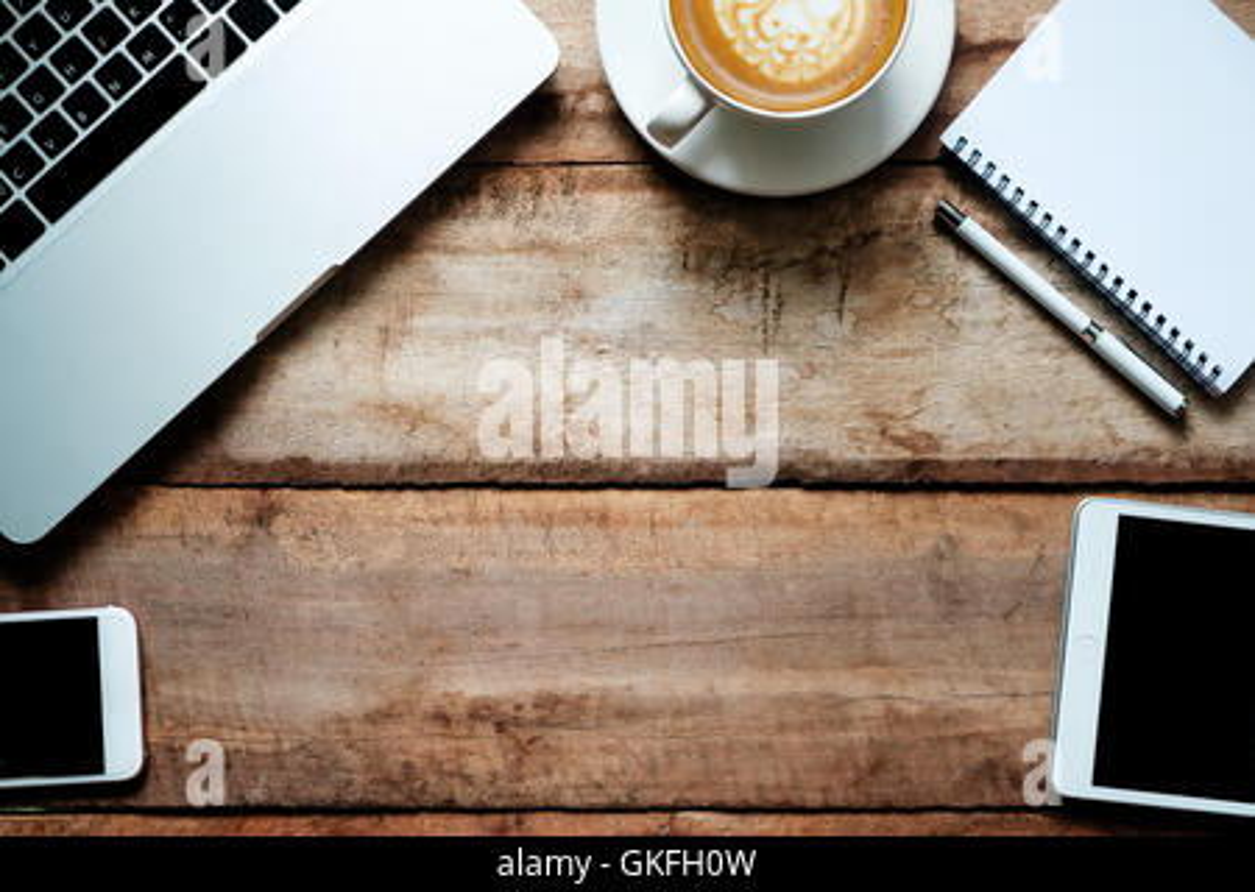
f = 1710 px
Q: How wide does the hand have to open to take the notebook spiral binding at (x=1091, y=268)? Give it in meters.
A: ~0.011 m
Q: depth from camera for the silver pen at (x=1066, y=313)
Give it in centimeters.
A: ~79.5 cm
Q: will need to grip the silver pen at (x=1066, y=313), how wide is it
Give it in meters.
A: ~0.010 m
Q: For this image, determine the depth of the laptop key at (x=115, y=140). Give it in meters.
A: ~0.746 m
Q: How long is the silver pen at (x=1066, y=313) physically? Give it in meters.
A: ~0.148 m
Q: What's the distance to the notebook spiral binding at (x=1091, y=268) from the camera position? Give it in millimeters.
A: ~788 mm
